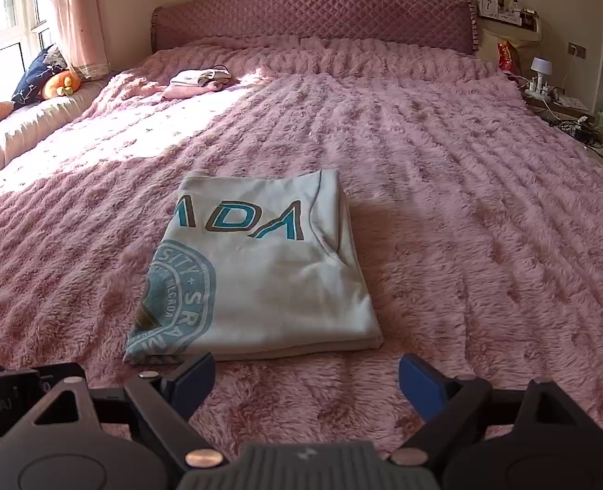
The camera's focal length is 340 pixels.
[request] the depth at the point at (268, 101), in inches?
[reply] It's 41.8 inches away.
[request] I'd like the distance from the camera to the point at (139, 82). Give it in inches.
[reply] Estimated at 55.0 inches.
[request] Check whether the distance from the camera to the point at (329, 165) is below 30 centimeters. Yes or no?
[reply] no
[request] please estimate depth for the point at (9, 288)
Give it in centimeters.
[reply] It's about 38.9 centimeters away.
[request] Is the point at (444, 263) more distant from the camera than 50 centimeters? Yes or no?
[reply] no
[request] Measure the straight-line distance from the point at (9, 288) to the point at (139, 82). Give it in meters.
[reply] Roughly 1.346 meters.
